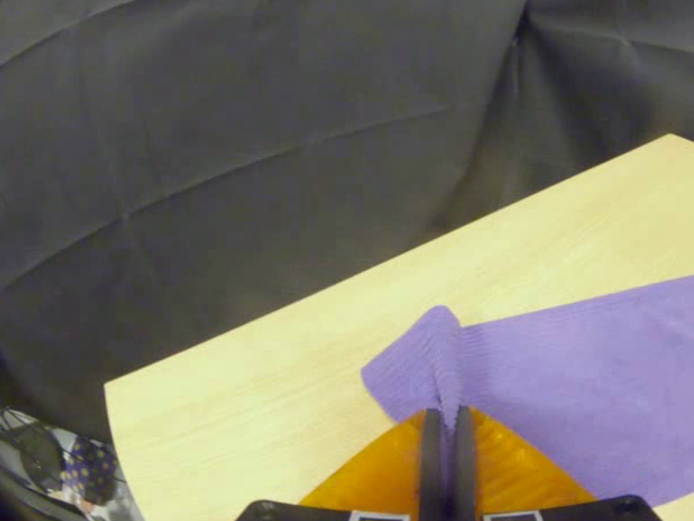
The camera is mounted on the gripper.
Question: Which one's further back, the point at (555,99) or the point at (540,156)?
Answer: The point at (540,156).

Question: What's farther from the viewpoint: the point at (236,158) or the point at (685,146)?
Answer: The point at (236,158).

Question: In this photo, does the point at (165,298) lie less than 900 millimeters from the point the shot was taken from? Write 1 for yes and 0 for no.
Answer: 1

Question: Given 120 millimeters, is the point at (220,436) nearer the camera than that? Write 1 for yes and 0 for no.
Answer: 0

Question: What's the camera's distance to the point at (478,507)? No need to be exact.
Answer: 71 millimeters.

